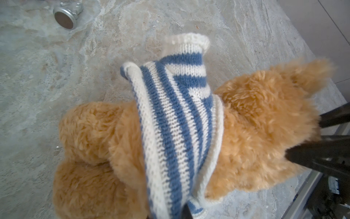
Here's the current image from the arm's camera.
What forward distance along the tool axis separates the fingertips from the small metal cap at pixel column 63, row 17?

17.7 cm forward.

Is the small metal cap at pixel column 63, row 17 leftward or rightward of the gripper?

My answer: left.

